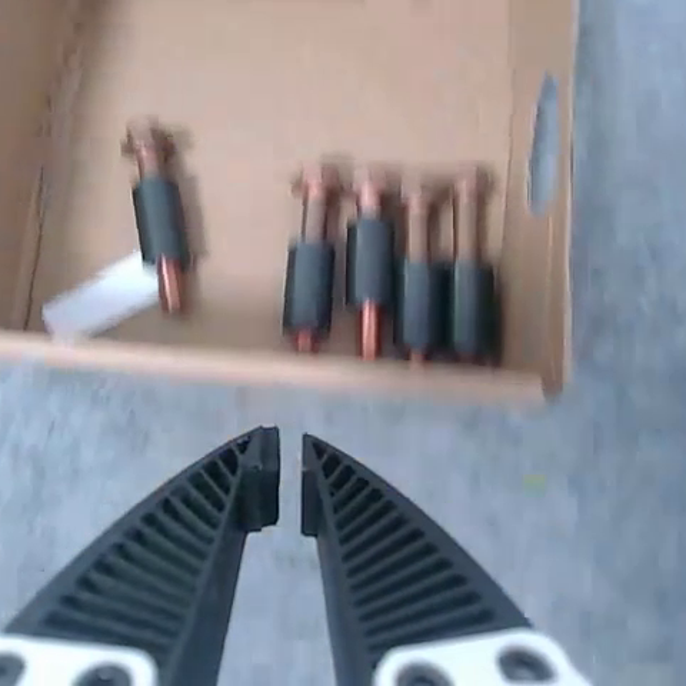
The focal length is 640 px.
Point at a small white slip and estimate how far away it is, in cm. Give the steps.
Pixel: (97, 300)
Edge pixels: (47, 328), (154, 274)
Span in pixels = √((154 − 47)² + (328 − 274)²) = 120 px
Actual span ≈ 4.6 cm
Depth = focal length × actual span ÷ span in pixels = 640 × 4.6 ÷ 120 = 24.5 cm
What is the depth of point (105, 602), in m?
0.085
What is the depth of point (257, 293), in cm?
24.9
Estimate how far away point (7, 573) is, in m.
0.239
